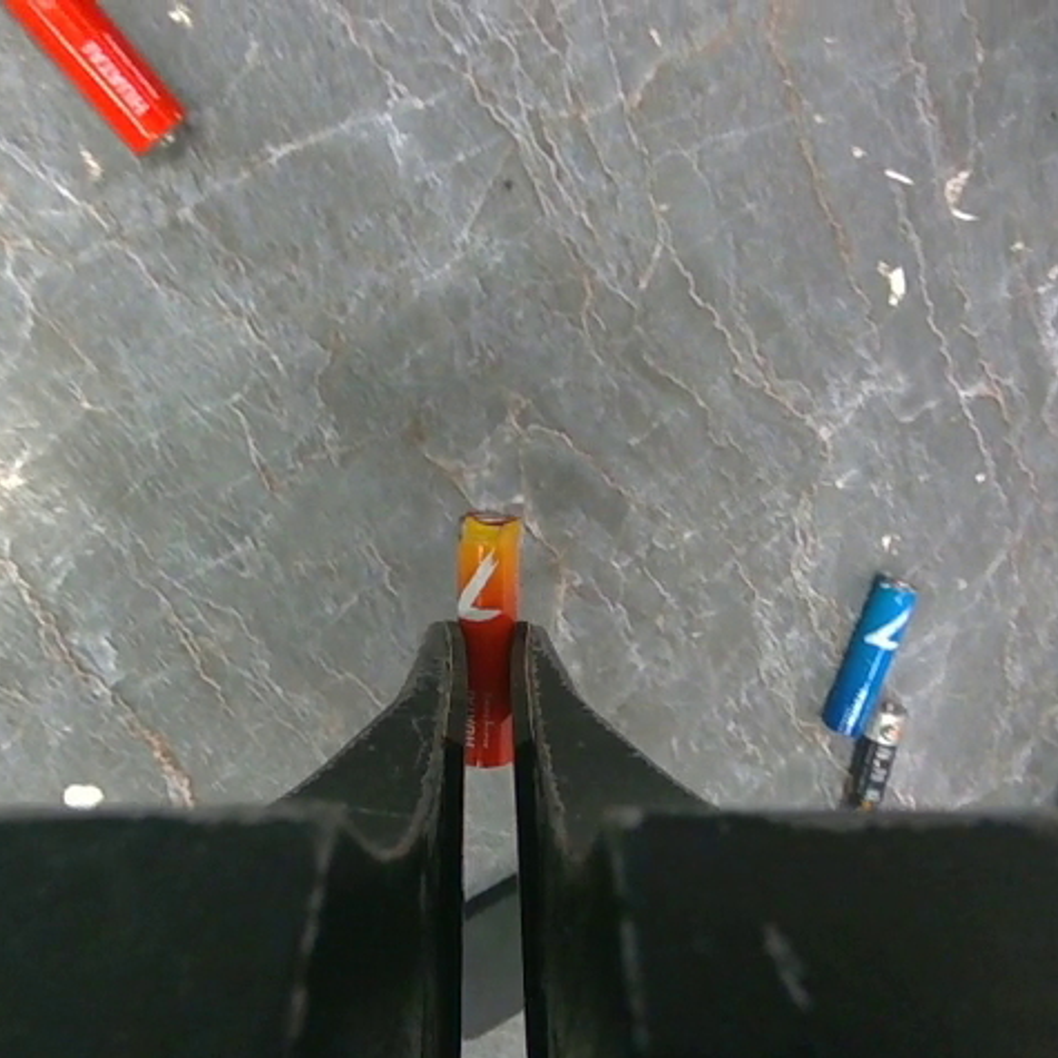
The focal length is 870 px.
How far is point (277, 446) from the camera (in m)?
0.157
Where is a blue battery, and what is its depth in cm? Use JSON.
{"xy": [878, 633], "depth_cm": 22.0}
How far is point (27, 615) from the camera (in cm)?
14.9
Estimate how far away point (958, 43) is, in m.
0.184
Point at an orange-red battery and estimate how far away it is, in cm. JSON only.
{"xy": [96, 56], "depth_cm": 12.0}
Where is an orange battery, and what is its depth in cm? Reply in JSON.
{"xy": [488, 557], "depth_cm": 13.8}
